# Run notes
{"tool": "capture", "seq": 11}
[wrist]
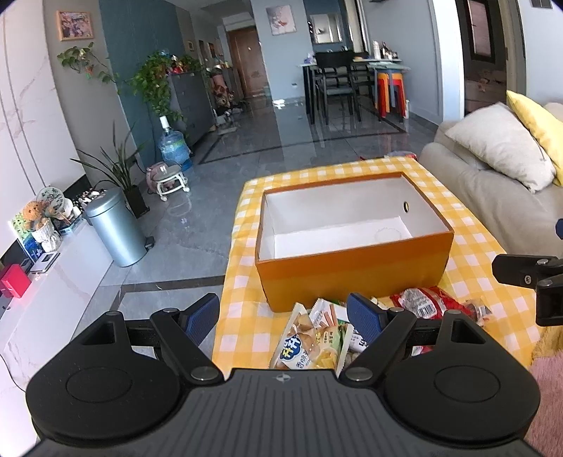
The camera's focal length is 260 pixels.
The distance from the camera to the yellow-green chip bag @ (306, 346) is 0.9ft.
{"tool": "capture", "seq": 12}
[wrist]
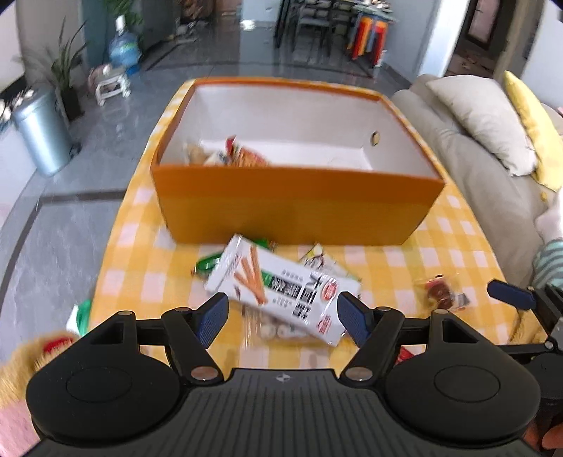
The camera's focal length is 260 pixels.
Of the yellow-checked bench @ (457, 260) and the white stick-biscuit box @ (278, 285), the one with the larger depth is the yellow-checked bench.
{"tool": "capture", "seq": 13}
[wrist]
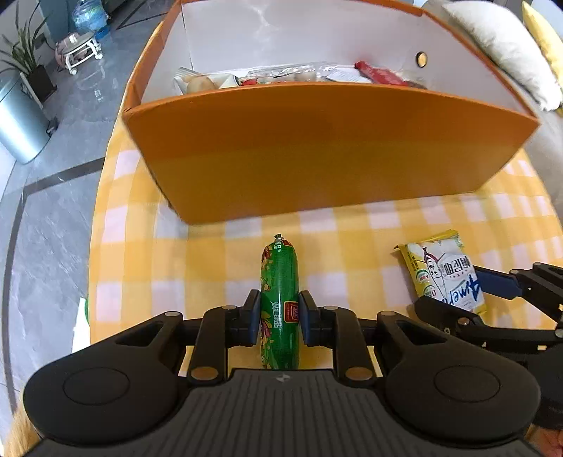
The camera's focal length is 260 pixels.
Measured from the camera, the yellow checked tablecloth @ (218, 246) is 0.6ft away.
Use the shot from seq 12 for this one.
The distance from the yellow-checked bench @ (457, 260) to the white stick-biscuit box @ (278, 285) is 0.9ft.
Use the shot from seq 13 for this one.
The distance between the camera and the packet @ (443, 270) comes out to 0.5ft.
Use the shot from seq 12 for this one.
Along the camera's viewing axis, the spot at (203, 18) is 11.0ft out.
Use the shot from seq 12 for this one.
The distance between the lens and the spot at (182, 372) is 0.2ft.
